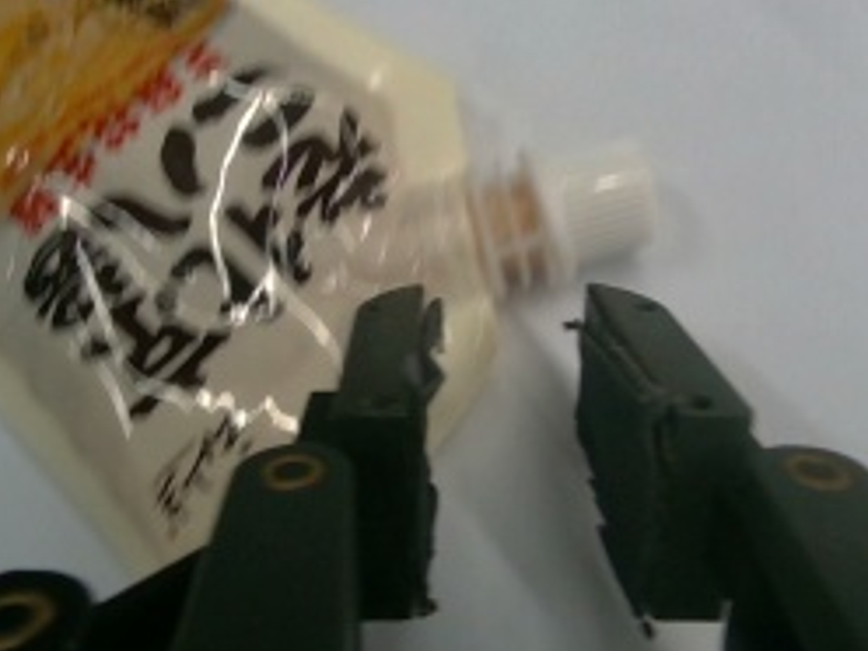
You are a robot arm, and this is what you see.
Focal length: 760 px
Question: Suppose a straight sweep across the picture passes the white cap at pixel (593, 187) and then the packet at pixel (127, 159). Does it end on the right or left side?
Answer: left

Question: If you cropped inward from the right edge of this photo, which would be cut off first, the white cap at pixel (593, 187) or the packet at pixel (127, 159)?
Answer: the white cap

